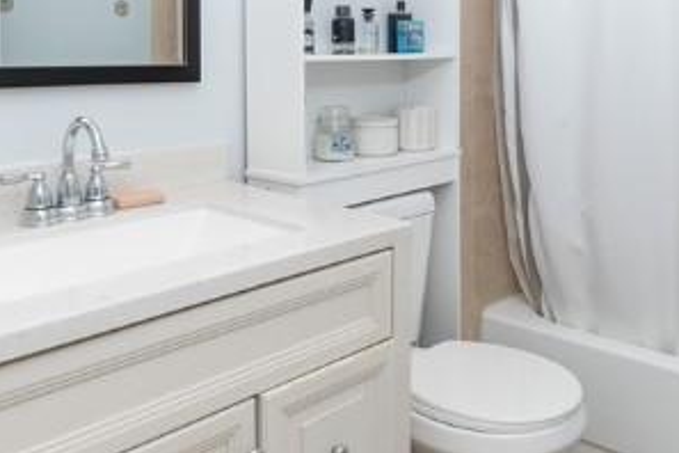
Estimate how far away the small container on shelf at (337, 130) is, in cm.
189.2
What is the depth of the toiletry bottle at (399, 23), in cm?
205.5
